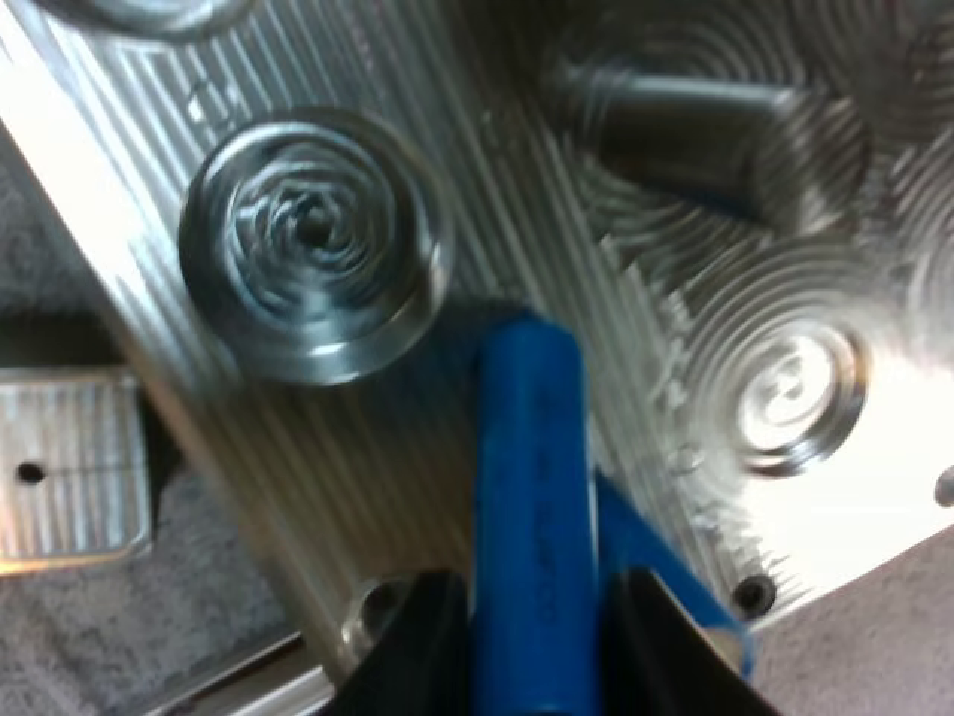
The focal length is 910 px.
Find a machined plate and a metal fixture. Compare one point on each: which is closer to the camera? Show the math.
Machined plate: pixel (772, 406), depth ≈ 17.2 cm
Metal fixture: pixel (316, 230), depth ≈ 14.2 cm
Comparison: 14.2 < 17.2
Closer: metal fixture
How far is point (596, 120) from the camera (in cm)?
14.1
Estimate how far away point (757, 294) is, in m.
0.161
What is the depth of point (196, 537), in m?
0.209
